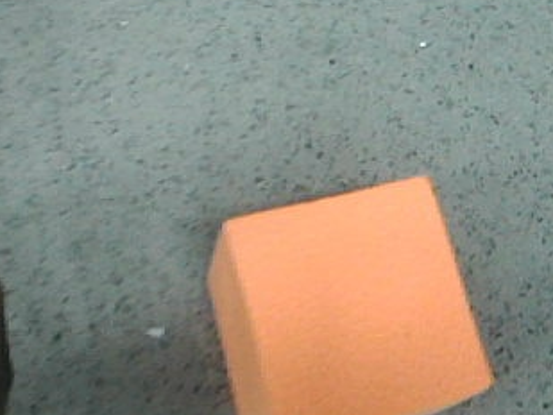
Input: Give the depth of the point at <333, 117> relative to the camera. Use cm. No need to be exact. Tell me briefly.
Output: Roughly 32 cm from the viewpoint.
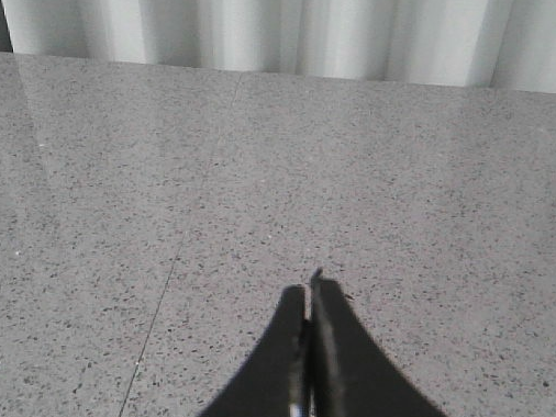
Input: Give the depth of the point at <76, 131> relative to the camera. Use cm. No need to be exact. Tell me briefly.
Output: Roughly 53 cm from the viewpoint.
